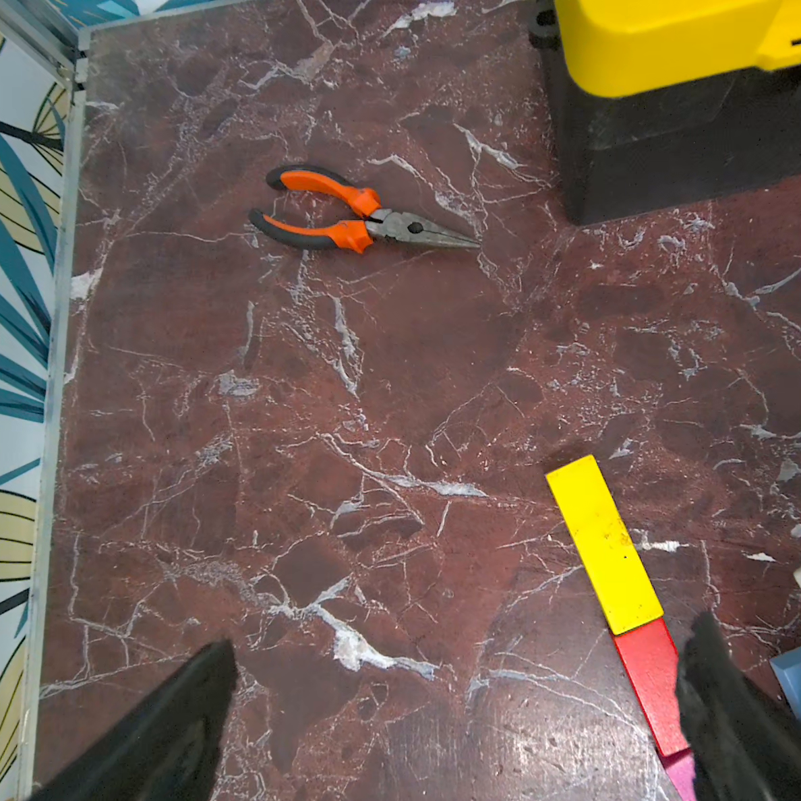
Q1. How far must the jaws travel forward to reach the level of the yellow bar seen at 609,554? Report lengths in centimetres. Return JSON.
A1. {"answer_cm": 13.1}

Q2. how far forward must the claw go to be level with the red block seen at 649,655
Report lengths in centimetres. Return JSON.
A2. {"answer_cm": 10.0}

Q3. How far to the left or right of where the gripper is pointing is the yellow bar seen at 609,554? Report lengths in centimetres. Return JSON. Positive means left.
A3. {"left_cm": -8.8}

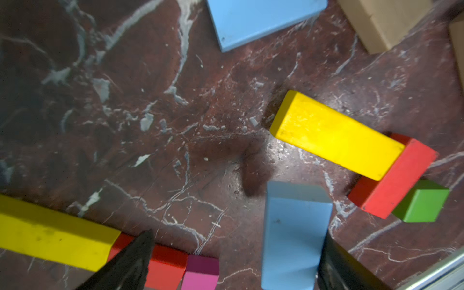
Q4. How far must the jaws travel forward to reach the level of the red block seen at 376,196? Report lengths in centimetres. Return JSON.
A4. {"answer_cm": 3.3}

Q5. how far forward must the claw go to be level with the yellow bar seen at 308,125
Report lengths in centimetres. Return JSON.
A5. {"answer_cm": 3.7}

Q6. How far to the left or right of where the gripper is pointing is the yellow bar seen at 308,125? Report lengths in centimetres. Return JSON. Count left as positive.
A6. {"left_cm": -4.9}

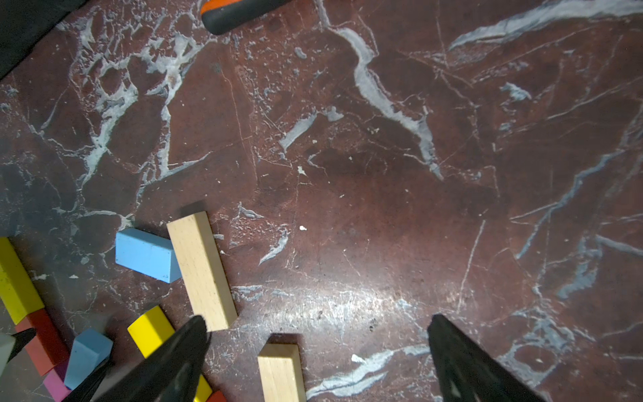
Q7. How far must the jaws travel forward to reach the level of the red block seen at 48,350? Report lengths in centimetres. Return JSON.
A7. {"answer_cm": 8.5}

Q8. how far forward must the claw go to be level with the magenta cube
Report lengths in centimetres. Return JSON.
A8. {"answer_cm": 7.1}

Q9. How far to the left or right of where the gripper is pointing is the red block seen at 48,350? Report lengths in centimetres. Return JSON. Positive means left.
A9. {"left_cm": 29.3}

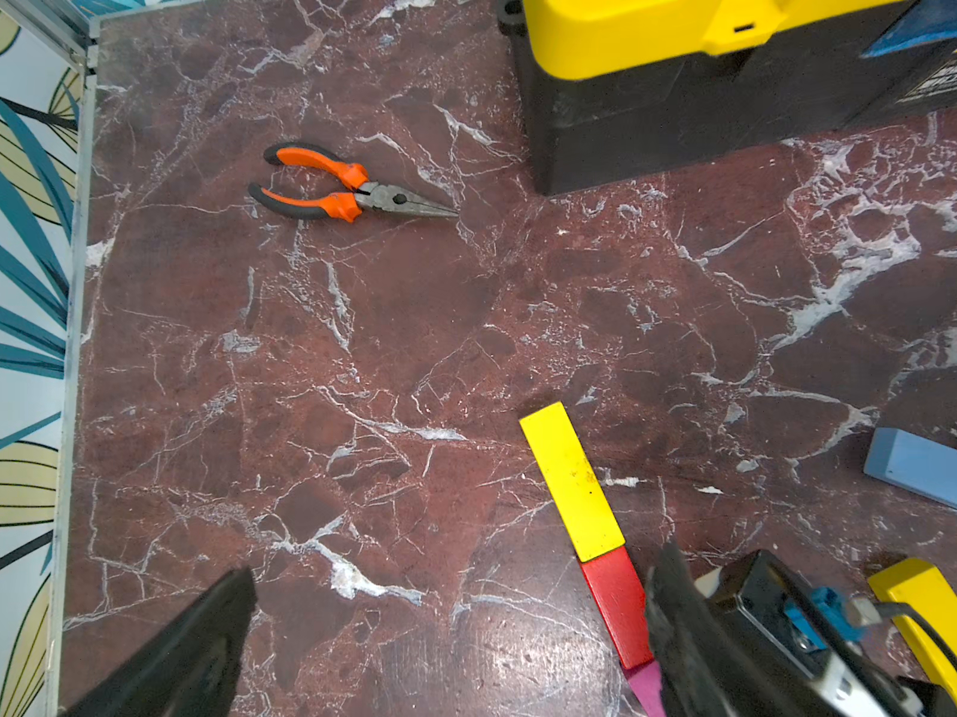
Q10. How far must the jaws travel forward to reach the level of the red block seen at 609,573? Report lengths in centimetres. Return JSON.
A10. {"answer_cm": 10.1}

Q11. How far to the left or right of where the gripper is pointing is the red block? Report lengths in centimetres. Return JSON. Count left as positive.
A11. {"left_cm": -9.9}

